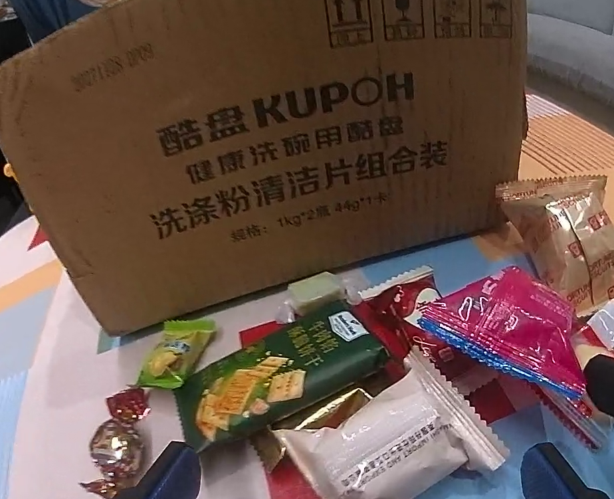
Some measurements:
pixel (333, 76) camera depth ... 15.1 centimeters
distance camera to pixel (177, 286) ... 19.0 centimeters
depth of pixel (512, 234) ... 21.3 centimeters
